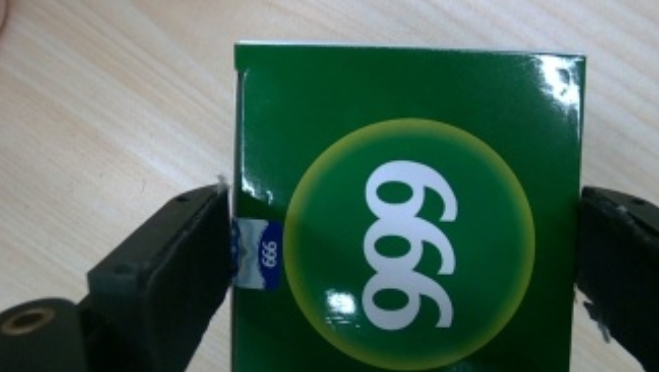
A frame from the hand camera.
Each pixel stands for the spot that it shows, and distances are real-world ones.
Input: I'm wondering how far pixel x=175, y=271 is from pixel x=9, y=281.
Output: roughly 15.1 cm
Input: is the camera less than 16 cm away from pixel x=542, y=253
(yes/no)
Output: yes
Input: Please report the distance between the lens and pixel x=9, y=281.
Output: The camera is 18.2 cm from pixel x=9, y=281.
